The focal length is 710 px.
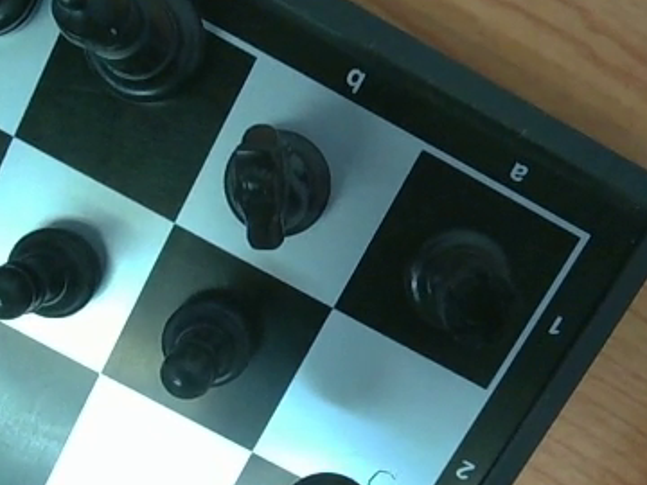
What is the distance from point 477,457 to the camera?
0.13 meters

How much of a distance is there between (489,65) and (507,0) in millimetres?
12

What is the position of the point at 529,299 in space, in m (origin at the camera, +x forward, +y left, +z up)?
(0.123, -0.036, -0.010)

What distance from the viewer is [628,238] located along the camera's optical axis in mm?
120

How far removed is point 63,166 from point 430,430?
8.0 cm

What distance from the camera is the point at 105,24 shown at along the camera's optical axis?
0.09 metres

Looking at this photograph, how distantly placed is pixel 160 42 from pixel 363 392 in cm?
6.8

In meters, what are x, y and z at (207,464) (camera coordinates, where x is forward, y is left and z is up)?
(0.129, 0.022, -0.042)

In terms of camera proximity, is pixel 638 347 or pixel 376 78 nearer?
pixel 376 78

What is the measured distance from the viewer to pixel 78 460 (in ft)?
0.43

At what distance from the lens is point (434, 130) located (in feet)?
0.39

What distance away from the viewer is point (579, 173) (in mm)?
119

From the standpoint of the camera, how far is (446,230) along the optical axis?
11.9cm

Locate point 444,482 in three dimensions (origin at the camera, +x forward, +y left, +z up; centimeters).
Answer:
(12.8, -2.3, -4.5)

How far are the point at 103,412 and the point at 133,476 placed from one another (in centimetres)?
1.4

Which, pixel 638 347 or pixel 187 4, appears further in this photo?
pixel 638 347

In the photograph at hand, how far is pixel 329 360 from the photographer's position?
126mm

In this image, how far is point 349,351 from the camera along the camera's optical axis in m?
0.12

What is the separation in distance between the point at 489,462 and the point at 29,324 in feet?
0.29

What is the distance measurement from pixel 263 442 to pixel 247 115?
0.06m
